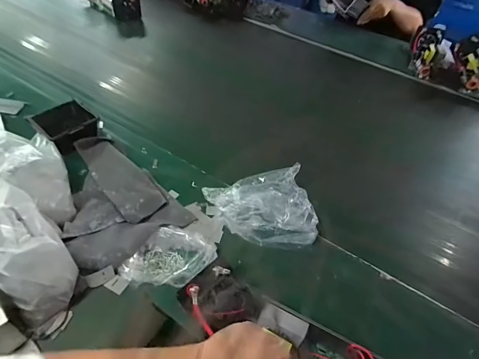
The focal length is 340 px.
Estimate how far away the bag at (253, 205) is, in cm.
66.8
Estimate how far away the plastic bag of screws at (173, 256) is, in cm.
58.9
